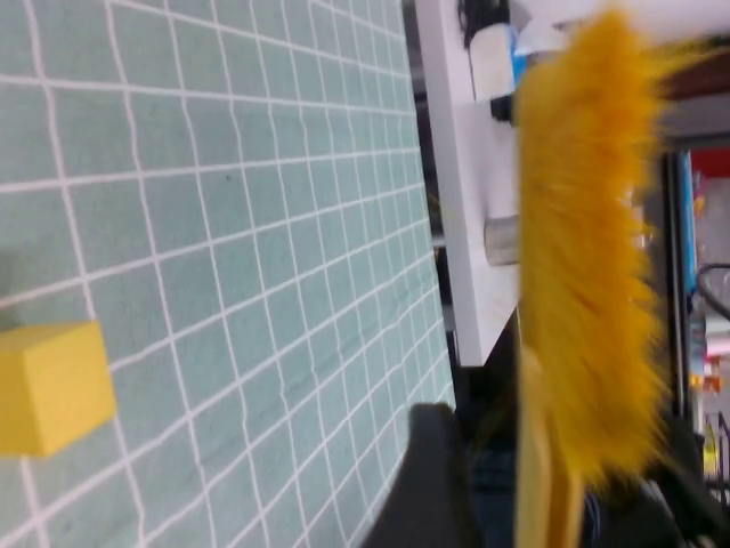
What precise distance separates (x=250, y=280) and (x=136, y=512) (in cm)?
19.6

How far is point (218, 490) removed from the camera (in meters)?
0.47

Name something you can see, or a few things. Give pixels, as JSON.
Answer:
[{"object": "pale-yellow cube", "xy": [51, 389]}]

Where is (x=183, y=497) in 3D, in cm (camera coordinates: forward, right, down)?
(43.1, -11.0, 12.9)

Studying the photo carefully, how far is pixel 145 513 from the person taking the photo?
1.302 feet

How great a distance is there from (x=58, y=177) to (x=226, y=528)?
25.4cm

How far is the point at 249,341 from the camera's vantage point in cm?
52.2

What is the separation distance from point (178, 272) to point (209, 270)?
0.110 ft

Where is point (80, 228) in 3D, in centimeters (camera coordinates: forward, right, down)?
(37.7, -15.2, -3.3)

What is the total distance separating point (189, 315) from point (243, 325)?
67 mm

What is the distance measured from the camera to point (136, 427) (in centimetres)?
39.7

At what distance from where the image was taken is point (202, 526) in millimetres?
447

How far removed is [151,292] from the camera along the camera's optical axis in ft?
1.39

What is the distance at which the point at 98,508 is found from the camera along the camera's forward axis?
0.36 meters

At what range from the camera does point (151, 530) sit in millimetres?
400
